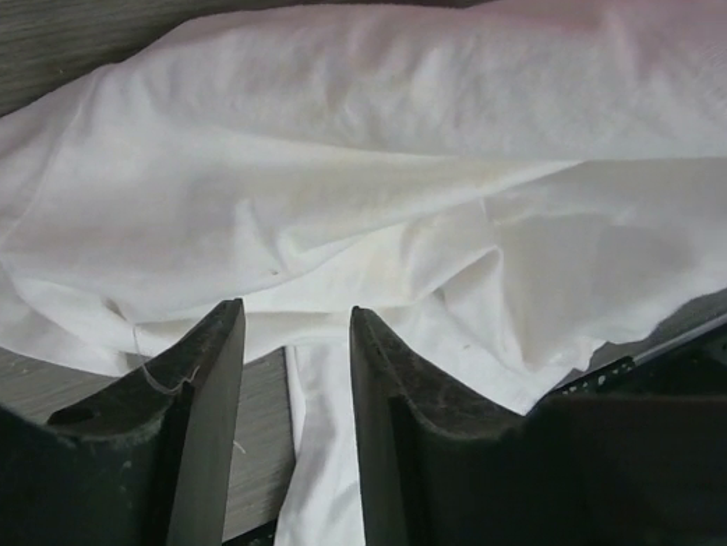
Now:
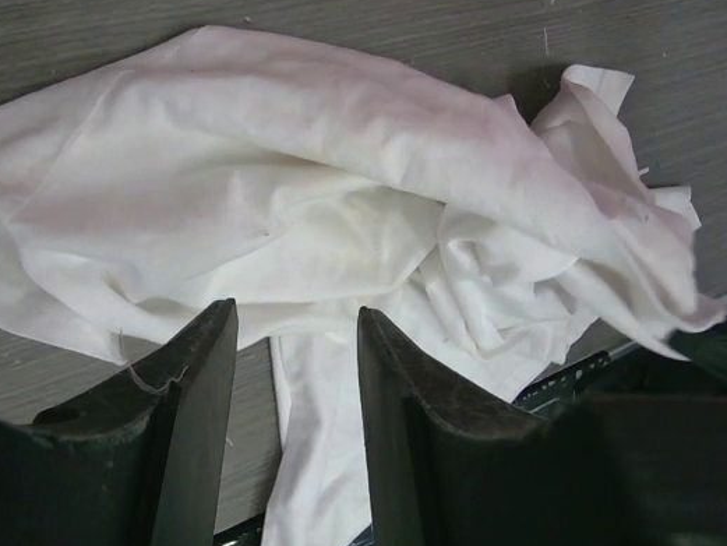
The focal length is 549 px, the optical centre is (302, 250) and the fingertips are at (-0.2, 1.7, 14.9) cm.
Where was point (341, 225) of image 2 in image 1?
[362, 236]
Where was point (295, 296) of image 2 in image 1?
[311, 306]
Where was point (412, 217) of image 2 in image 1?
[445, 229]
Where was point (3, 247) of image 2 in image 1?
[0, 270]
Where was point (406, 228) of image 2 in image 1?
[438, 240]
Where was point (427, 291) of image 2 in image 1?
[449, 300]
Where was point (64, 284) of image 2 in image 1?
[62, 307]
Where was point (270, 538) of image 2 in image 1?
out of view
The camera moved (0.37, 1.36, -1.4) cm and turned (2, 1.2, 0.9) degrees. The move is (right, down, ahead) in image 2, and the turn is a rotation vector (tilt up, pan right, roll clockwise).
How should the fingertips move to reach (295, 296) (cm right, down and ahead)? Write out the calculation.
Match in image 1: (311, 306)
Lens distortion: small
Corrected for the turn = (311, 306) rotated by (-2, -1.2, -0.9) degrees = (301, 325)
Disparity in y = 325 − 296 = 29 px
Pixels from centre = 325 − 250 = 75 px
Depth = (focal length × move down − pixels from centre × move ahead) ÷ disparity = (549 × 1.36 − 75 × (-1.4)) ÷ 29 = (746.64 − (-105)) ÷ 29 = 851.64 ÷ 29 = 29.4 cm
Right of the camera = (x − centre x) × depth ÷ focal length = (295 − 302) × 29.4 ÷ 549 = -0.4 cm
Down from the camera = (y − centre y) × depth ÷ focal length = (296 − 250) × 29.4 ÷ 549 = 2.5 cm
From the fingertips = (right, down, depth) − fingertips = (-0.4, 2.5, 29.4) − (-0.2, 1.7, 14.9) = (-0.2, 0.8, 14.5) cm
Between the fingers? no
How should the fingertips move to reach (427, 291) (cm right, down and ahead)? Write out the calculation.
Match in image 1: (449, 300)
Lens distortion: small
Corrected for the turn = (449, 300) rotated by (-2, -1.2, -0.9) degrees = (438, 317)
Disparity in y = 317 − 291 = 26 px
Pixels from centre = 317 − 250 = 67 px
Depth = (focal length × move down − pixels from centre × move ahead) ÷ disparity = (549 × 1.36 − 67 × (-1.4)) ÷ 26 = (746.64 − (-93.8)) ÷ 26 = 840.44 ÷ 26 = 32.3 cm
Right of the camera = (x − centre x) × depth ÷ focal length = (427 − 302) × 32.3 ÷ 549 = 7.4 cm
Down from the camera = (y − centre y) × depth ÷ focal length = (291 − 250) × 32.3 ÷ 549 = 2.4 cm
From the fingertips = (right, down, depth) − fingertips = (7.4, 2.4, 32.3) − (-0.2, 1.7, 14.9) = (7.6, 0.7, 17.4) cm
Between the fingers? no
